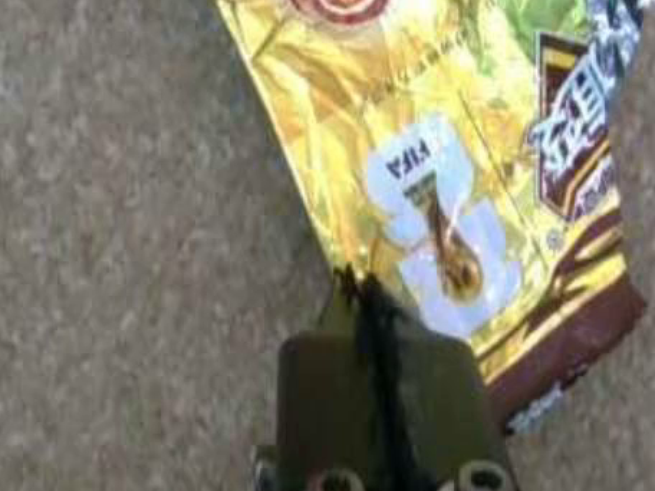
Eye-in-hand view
Input: Please tell me the depth of the wrapper located at (x=414, y=75) as seen from the camera. In cm, please.
Output: Roughly 13.3 centimetres.
Input: Guess how far the spot at (x=68, y=32) is from the lens. In cm, please.
Output: Roughly 13.9 centimetres.
Input: what depth is the spot at (x=529, y=427) at
In cm, please.
Output: Roughly 14.4 centimetres.
Input: Find the distance between the wrapper located at (x=414, y=75) and the spot at (x=242, y=124). In cm, please.
Output: Roughly 3.5 centimetres.
Input: Check whether the distance from the camera to the spot at (x=242, y=124) is below 6.4 centimetres.
Output: No.
